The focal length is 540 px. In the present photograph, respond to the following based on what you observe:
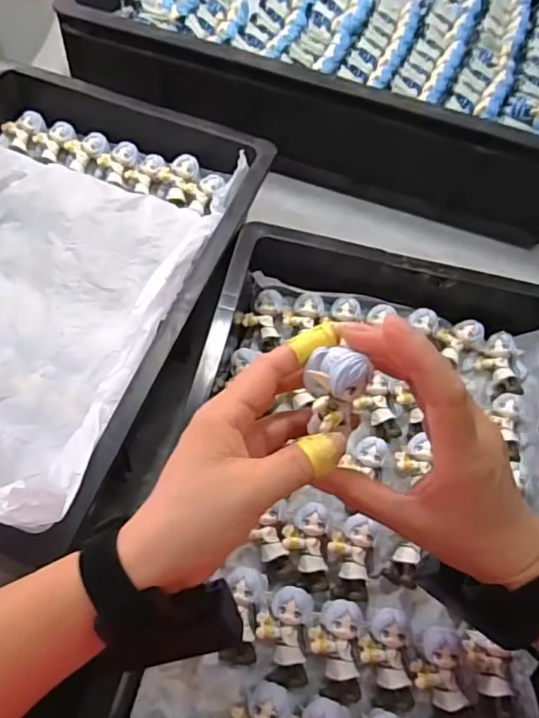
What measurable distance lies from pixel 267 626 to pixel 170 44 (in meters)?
0.561

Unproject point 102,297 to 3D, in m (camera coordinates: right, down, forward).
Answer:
(-0.155, -0.051, 0.488)

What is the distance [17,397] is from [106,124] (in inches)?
12.41

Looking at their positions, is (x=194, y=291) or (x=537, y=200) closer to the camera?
(x=194, y=291)

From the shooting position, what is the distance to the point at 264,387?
0.262 meters

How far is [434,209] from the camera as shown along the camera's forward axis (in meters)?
0.648

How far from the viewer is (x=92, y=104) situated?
0.580m

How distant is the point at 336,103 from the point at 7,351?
1.344 ft

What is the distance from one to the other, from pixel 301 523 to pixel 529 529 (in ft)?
0.532

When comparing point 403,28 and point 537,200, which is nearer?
point 537,200

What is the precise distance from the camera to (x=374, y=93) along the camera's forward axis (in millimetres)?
573

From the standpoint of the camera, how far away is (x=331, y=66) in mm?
651

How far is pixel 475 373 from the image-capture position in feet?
1.658

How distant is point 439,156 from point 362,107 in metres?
0.094

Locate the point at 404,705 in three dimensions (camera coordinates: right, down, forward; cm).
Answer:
(8.7, 23.2, 34.0)

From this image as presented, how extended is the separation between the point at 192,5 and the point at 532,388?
576mm

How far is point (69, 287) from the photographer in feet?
1.610

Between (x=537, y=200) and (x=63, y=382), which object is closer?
(x=63, y=382)

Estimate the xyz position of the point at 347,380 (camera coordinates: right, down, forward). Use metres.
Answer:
(0.036, 0.013, 0.265)

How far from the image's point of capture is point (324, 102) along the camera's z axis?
0.591m

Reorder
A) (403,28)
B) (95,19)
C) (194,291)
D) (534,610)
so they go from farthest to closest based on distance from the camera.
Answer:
(403,28) → (95,19) → (194,291) → (534,610)

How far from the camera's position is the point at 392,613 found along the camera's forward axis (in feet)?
1.179

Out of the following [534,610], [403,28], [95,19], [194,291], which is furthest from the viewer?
[403,28]
